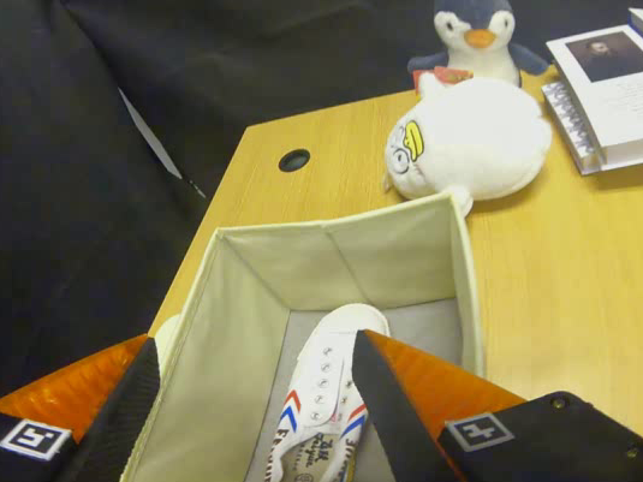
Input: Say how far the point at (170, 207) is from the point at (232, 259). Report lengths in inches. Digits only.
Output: 29.9
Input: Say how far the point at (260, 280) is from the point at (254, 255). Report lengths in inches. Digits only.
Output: 1.6
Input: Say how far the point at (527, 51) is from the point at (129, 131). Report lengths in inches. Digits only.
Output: 33.9
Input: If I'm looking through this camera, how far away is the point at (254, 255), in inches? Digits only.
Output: 13.1
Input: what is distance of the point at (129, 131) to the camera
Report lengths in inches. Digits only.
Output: 32.9
